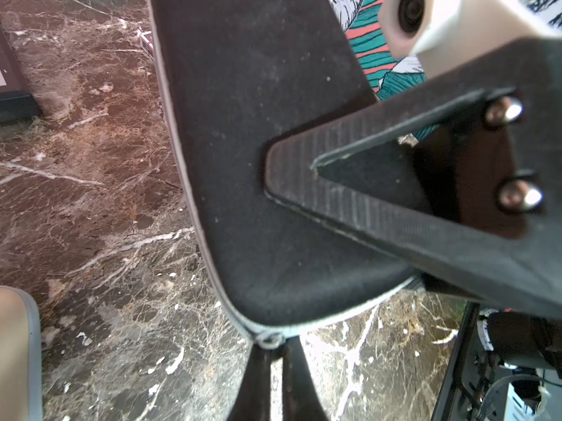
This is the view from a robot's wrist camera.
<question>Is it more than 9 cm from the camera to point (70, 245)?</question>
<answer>Yes</answer>
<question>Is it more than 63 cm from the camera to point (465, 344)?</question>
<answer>No</answer>
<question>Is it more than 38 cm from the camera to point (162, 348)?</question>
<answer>No</answer>
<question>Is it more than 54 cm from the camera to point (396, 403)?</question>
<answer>No</answer>
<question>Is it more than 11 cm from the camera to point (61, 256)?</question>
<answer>Yes</answer>
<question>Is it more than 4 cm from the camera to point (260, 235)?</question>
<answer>Yes</answer>
